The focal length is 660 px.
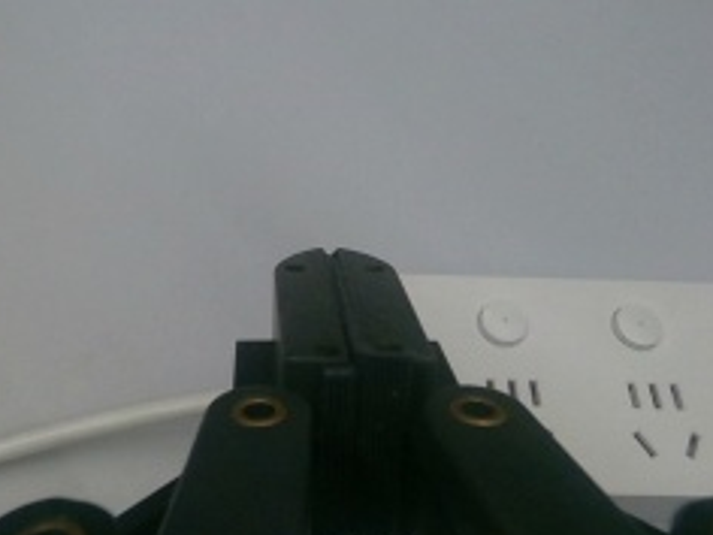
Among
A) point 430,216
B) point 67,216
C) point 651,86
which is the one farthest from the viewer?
point 651,86

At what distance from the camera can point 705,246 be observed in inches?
10.74

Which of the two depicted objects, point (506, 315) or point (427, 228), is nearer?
point (506, 315)

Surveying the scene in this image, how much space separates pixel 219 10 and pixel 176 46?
0.031 meters

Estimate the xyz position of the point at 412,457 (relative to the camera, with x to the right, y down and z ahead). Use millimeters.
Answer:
(6, 22, 76)

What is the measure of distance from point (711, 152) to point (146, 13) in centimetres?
25.5

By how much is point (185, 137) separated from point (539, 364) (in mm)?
160

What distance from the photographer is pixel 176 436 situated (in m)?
0.205

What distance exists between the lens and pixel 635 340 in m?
0.209

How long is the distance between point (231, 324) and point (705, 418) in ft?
0.476

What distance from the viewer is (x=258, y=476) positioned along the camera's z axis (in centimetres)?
6.0

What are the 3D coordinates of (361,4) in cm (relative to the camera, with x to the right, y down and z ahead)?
(0.1, -12.6, 31.8)

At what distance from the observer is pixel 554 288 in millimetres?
216

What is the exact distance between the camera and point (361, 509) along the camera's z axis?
7.9cm

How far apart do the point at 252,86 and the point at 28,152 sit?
0.323 feet

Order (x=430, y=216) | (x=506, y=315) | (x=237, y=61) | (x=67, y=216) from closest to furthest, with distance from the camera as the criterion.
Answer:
(x=506, y=315)
(x=67, y=216)
(x=430, y=216)
(x=237, y=61)

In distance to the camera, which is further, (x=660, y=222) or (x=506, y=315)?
(x=660, y=222)

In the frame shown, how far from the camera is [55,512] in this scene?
0.184 ft

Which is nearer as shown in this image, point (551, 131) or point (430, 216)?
point (430, 216)

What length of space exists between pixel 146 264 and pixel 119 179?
41 millimetres

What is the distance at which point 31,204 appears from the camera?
23.8 cm

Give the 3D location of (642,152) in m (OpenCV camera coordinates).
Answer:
(0.117, -0.048, 0.292)

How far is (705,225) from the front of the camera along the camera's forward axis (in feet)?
0.913
